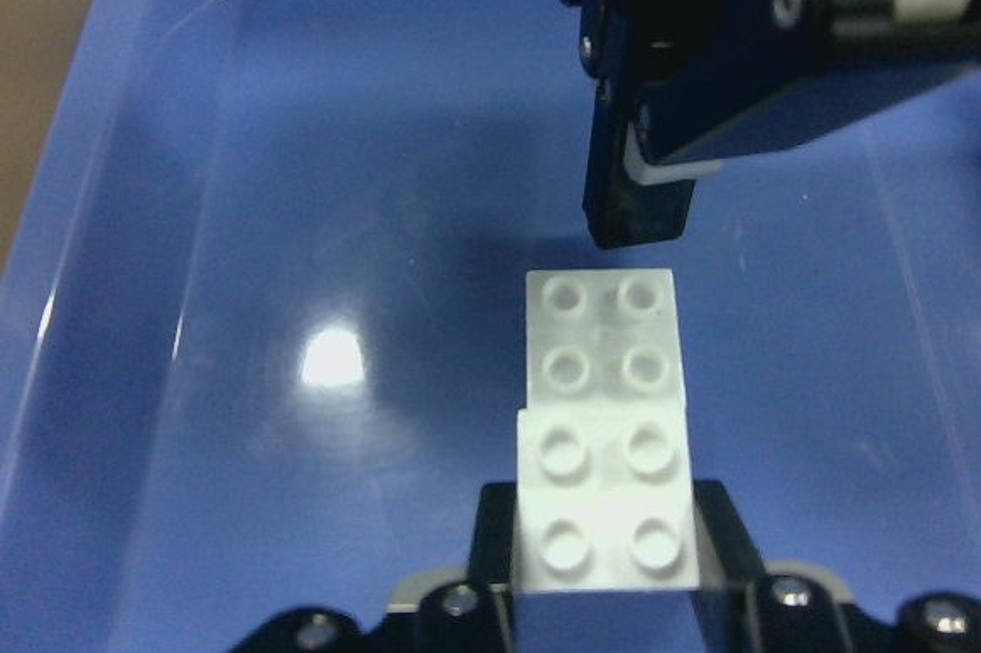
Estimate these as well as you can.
Lining the jaws up with the blue tray at column 134, row 183 requires a translation of 0.108 m left and 0.071 m up.
For the fingertips to be even with the blue tray at column 134, row 183, the arm must advance 0.030 m.
